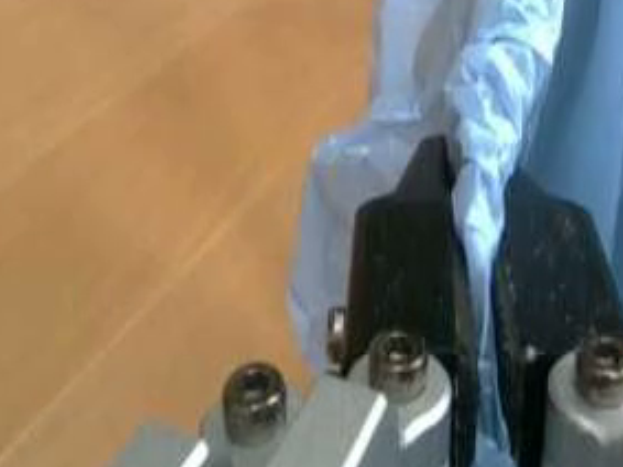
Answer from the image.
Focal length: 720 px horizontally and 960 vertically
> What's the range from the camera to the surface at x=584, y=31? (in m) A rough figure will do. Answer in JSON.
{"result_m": 0.14}
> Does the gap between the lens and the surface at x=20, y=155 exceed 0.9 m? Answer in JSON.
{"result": false}
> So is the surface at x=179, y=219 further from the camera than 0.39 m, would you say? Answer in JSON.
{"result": true}
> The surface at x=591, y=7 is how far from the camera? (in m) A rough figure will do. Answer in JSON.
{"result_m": 0.13}
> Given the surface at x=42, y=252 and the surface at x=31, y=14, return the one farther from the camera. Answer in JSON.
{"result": "surface at x=31, y=14"}
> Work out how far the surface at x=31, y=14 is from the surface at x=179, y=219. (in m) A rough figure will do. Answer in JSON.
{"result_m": 0.22}
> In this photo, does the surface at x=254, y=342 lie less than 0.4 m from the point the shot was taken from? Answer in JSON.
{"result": false}
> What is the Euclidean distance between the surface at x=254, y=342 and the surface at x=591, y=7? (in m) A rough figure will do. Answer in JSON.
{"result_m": 0.43}
